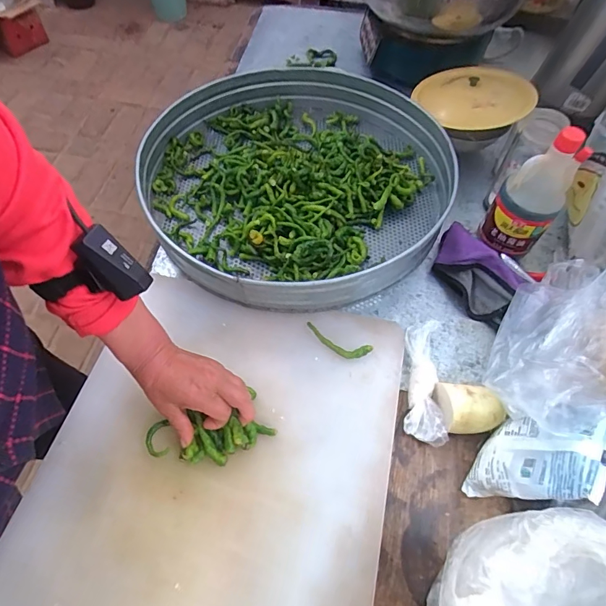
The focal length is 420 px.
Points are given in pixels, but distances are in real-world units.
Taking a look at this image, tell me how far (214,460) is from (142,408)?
0.382 feet

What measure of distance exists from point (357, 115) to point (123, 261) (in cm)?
61.9

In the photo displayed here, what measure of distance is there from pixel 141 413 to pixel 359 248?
0.384 metres

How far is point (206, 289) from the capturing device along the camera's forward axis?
0.626 metres

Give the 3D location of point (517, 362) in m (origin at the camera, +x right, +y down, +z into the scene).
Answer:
(0.249, 0.069, 0.490)

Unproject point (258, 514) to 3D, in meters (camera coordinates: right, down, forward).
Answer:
(-0.050, 0.237, 0.473)

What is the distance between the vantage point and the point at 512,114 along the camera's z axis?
2.252ft

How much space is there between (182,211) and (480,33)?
2.184 feet

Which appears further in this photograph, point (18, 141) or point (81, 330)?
point (81, 330)

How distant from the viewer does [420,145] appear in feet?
2.563

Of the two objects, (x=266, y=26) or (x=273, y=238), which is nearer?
(x=273, y=238)

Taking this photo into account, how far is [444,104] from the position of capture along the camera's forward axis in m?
0.781

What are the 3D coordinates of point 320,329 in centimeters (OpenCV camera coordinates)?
(2.4, 3.7, 58.5)

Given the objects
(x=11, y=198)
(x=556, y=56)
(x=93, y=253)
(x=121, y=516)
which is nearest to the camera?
(x=11, y=198)

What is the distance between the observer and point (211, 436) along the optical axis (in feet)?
1.618

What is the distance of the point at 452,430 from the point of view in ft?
1.664

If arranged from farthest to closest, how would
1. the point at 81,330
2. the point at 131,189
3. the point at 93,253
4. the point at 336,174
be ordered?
the point at 131,189 → the point at 336,174 → the point at 81,330 → the point at 93,253

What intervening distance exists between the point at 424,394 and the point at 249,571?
281mm

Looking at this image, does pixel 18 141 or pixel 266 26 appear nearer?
pixel 18 141

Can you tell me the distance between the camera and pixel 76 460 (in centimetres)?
50.4

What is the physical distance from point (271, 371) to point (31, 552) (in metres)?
0.320

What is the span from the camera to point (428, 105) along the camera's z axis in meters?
0.810

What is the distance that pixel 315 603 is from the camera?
16.93 inches
